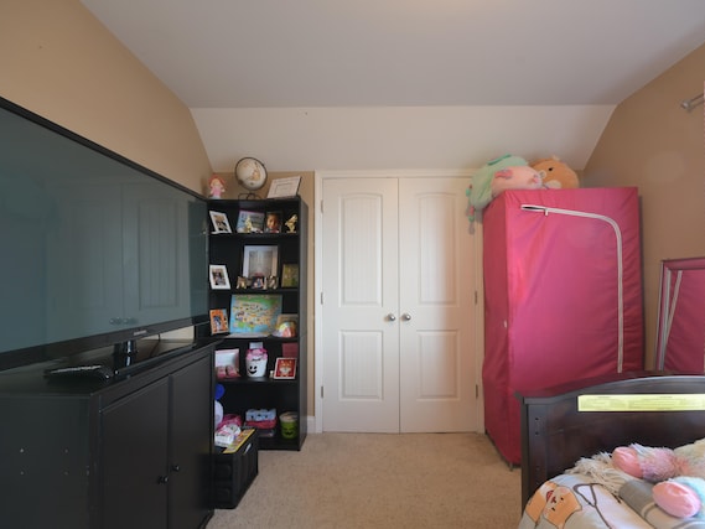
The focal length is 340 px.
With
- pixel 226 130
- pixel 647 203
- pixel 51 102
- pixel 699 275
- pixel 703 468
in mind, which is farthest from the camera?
pixel 226 130

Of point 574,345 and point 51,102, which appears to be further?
point 574,345

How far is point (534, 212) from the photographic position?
6.71ft

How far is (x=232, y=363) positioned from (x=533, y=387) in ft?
6.65

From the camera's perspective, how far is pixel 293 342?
247 centimetres

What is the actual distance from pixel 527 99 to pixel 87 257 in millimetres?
2563

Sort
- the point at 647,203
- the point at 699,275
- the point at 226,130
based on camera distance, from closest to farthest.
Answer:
the point at 699,275 < the point at 647,203 < the point at 226,130

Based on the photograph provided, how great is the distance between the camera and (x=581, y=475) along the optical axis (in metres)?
1.07

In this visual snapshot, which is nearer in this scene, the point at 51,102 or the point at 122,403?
the point at 122,403

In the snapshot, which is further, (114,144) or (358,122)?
(358,122)

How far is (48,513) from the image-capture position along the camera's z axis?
95 cm

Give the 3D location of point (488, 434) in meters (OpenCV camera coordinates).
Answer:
(1.02, 1.26, 2.45)

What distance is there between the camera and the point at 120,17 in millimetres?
1572

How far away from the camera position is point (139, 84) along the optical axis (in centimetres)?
189

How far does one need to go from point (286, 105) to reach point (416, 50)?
3.32 feet

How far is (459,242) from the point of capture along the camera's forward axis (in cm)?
260

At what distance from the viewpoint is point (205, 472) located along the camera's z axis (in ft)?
5.44

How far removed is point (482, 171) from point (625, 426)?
5.59 ft

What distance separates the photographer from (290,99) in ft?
7.50

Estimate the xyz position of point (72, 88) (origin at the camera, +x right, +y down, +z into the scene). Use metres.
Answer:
(-1.19, -0.75, 1.49)

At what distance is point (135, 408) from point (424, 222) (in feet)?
6.94

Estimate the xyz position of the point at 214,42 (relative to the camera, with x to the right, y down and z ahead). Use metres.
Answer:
(-0.69, -1.12, 1.73)

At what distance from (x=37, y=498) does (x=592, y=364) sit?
257 centimetres
